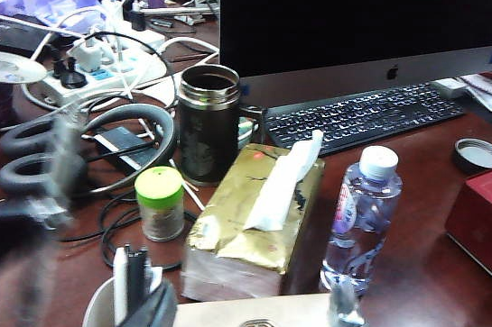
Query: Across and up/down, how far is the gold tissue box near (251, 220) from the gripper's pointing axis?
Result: 0.026 m left, 0.161 m down.
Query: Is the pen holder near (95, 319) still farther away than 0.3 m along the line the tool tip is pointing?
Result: No.
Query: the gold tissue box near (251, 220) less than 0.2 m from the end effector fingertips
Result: No.
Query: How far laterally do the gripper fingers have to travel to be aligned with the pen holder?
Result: 0.136 m left.
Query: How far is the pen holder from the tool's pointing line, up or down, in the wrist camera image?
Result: 0.171 m down.
